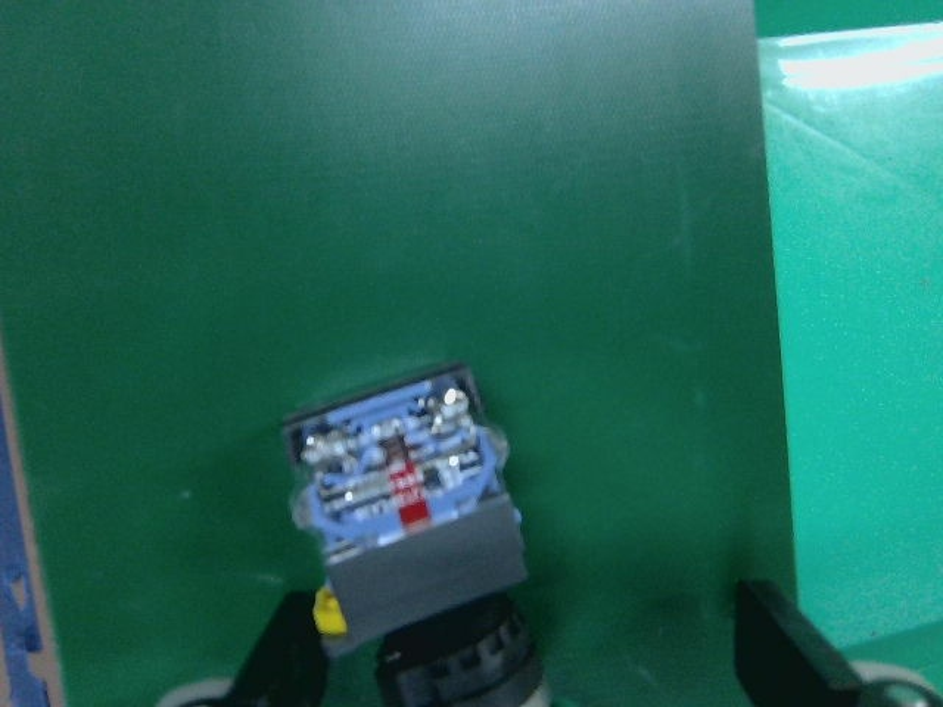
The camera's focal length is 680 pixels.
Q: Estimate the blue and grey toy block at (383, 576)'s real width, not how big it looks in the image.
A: 3.3 centimeters.
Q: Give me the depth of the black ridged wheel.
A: 11.5 centimeters.
